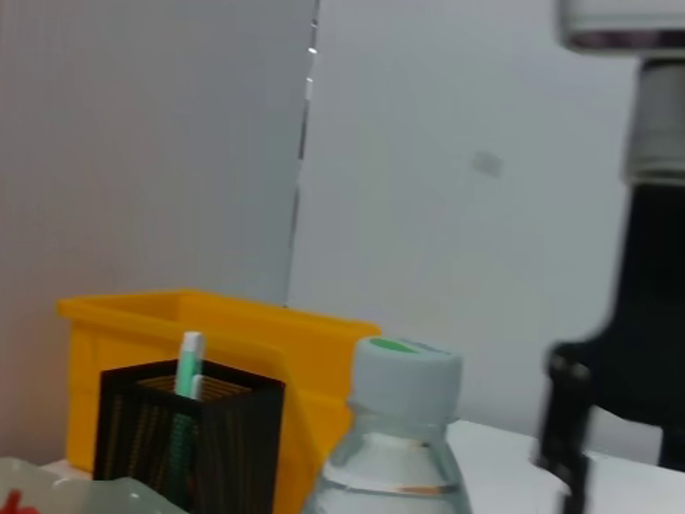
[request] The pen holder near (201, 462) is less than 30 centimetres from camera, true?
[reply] no
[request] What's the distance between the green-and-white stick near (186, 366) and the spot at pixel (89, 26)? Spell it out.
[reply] thirty centimetres
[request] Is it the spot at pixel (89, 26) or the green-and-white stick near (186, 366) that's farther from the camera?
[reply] the spot at pixel (89, 26)
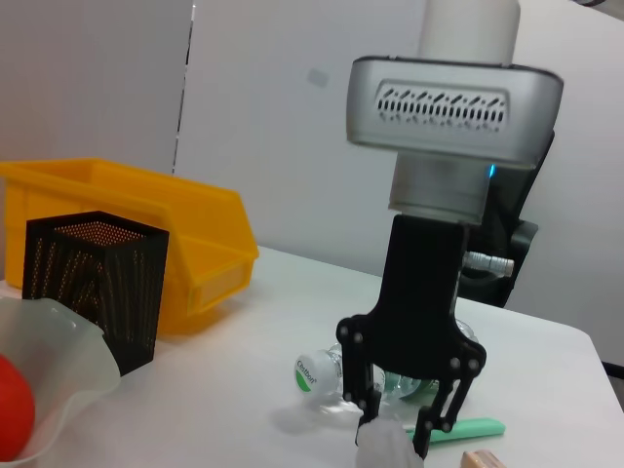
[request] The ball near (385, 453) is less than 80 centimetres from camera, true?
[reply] yes
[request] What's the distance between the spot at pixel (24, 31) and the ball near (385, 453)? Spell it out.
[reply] fifty-three centimetres
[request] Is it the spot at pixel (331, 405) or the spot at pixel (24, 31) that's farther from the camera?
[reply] the spot at pixel (24, 31)
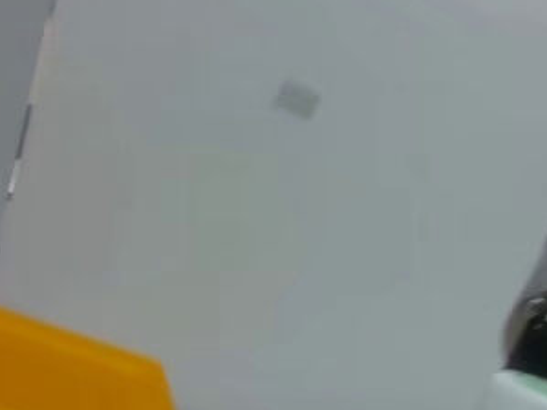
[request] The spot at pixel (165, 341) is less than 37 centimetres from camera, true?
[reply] no
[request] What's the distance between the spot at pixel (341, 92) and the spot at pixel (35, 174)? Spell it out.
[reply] twenty-four centimetres
